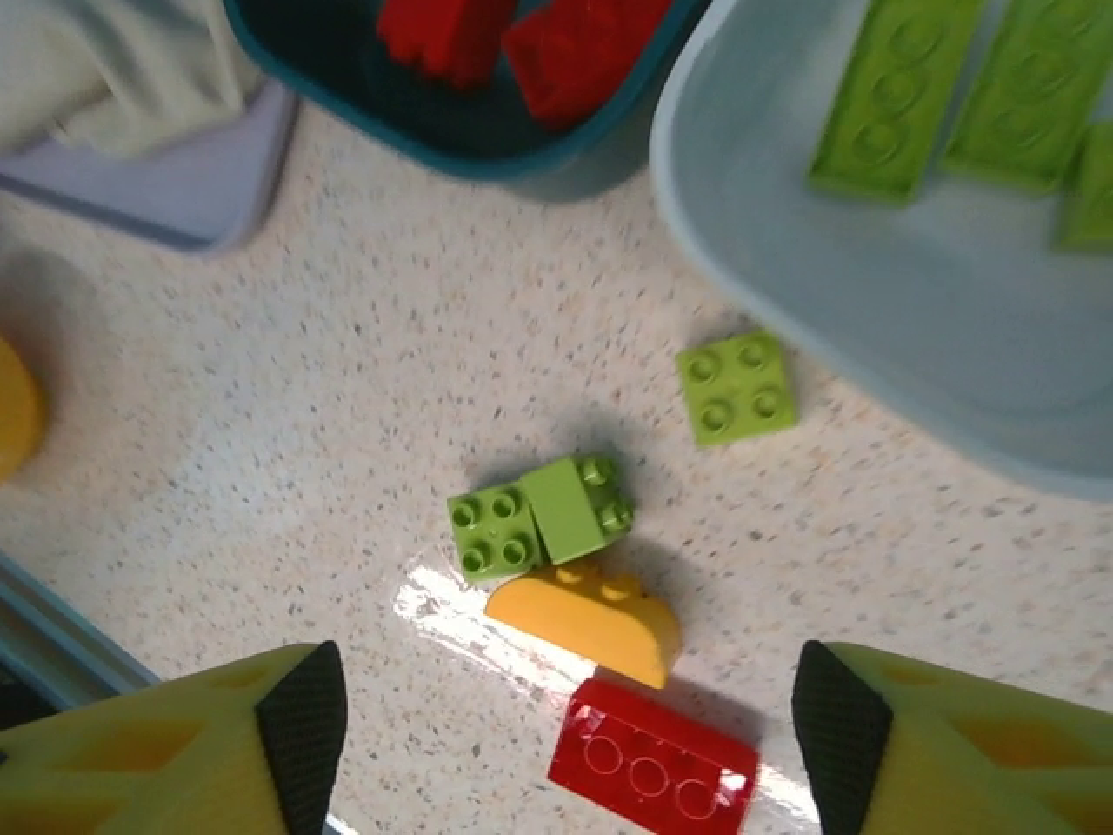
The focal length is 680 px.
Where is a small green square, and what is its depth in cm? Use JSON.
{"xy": [581, 512], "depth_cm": 21.8}
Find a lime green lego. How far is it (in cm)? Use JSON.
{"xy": [913, 42], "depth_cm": 20.3}
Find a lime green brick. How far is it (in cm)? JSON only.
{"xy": [1037, 87], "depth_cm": 19.0}
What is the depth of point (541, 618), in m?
0.221
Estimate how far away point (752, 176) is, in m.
0.224
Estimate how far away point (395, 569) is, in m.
0.276
